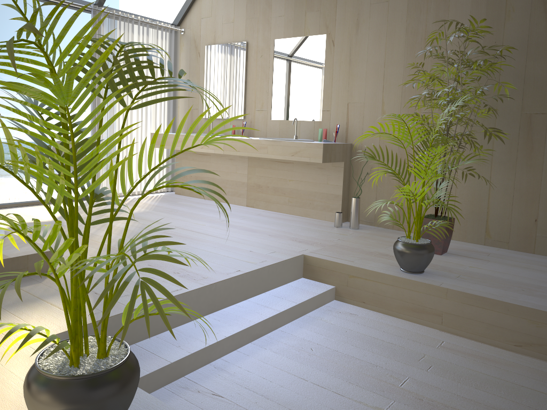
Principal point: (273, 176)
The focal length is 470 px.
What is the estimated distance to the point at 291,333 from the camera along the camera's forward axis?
8.76 ft

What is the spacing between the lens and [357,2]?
4492mm

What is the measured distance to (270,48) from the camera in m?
5.15

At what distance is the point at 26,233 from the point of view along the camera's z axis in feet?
3.52

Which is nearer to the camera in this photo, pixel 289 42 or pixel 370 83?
pixel 370 83

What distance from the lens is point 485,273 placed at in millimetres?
3094

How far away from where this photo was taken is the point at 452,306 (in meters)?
2.75

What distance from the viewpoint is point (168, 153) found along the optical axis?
19.7 ft

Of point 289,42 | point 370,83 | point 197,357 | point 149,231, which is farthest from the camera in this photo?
point 289,42

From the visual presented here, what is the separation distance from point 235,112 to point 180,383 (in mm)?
3765

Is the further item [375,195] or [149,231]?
[375,195]

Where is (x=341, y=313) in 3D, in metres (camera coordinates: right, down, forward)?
(0.43, 0.87, 3.00)

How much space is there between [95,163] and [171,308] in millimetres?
432

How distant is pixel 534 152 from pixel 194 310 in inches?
111

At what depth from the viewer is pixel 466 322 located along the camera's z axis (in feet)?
8.87

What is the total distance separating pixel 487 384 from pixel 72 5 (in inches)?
190

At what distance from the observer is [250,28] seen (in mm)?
5308

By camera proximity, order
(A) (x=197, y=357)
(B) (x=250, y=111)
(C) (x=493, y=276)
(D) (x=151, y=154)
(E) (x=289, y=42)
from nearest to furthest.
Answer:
(D) (x=151, y=154) → (A) (x=197, y=357) → (C) (x=493, y=276) → (E) (x=289, y=42) → (B) (x=250, y=111)

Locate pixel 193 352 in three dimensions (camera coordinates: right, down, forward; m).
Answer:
(-0.37, 0.82, 2.20)

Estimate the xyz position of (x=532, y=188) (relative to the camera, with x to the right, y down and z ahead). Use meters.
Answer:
(2.01, 0.09, 3.67)

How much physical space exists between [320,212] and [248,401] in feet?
9.34

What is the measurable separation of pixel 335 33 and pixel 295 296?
2.77 m

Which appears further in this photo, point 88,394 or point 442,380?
point 442,380
